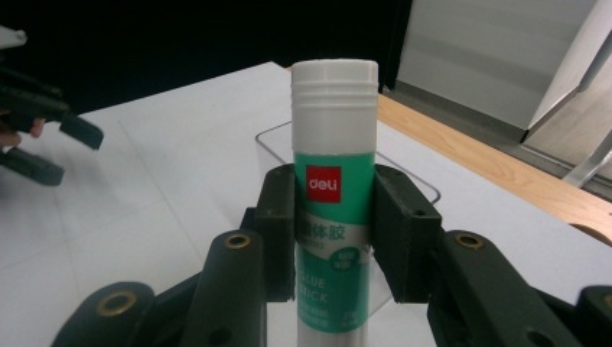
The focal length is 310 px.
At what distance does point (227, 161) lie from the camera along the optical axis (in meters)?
0.381

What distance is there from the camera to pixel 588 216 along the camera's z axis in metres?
0.339

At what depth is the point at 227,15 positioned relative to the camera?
2.911 ft

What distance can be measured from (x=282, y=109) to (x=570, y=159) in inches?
59.35

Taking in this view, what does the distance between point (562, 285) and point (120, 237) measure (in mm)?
386

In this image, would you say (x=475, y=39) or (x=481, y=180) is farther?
(x=475, y=39)

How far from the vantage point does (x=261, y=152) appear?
242mm

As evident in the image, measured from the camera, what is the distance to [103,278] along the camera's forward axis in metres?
0.260

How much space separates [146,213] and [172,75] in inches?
25.78

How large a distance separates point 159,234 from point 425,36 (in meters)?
1.759

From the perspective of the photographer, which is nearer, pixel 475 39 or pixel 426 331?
pixel 426 331

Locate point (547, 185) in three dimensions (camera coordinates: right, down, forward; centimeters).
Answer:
(29.2, 1.5, 37.5)

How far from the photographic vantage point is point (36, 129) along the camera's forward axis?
0.319m

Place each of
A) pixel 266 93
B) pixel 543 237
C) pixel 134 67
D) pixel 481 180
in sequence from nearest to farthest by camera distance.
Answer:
pixel 543 237
pixel 481 180
pixel 266 93
pixel 134 67

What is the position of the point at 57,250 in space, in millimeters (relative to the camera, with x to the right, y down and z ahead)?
(-223, 70, 280)

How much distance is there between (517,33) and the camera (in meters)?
1.343

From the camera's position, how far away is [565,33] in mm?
1229
